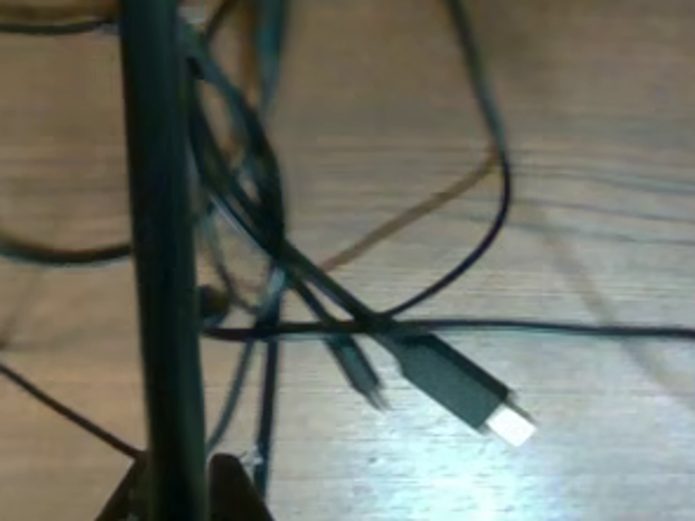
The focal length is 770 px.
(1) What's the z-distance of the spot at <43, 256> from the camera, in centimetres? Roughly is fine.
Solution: 25 centimetres
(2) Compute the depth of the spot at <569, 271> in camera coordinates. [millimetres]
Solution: 320 millimetres
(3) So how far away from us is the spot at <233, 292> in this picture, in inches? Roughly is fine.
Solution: 11 inches
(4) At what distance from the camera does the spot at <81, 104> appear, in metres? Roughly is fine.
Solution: 0.24 metres
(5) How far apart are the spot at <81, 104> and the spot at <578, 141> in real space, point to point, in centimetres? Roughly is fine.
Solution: 18 centimetres
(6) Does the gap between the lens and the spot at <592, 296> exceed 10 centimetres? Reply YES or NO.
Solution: YES
